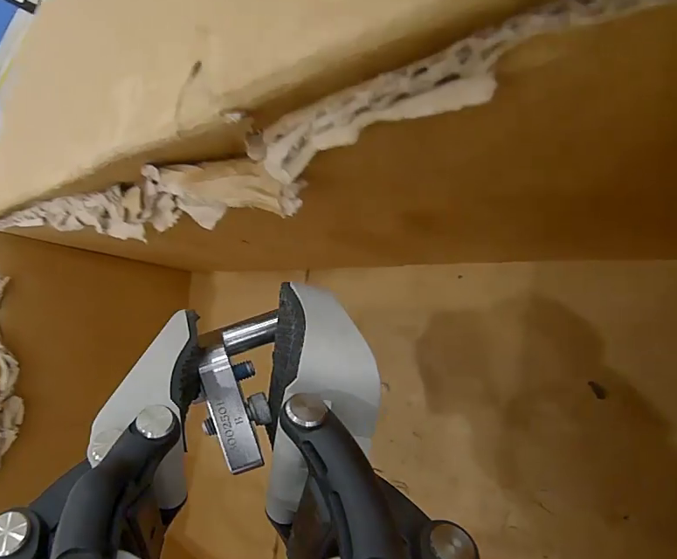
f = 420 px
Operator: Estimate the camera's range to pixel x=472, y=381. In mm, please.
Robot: 198
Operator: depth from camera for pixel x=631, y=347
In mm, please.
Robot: 171
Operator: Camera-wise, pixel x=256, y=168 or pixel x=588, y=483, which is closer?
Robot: pixel x=256, y=168
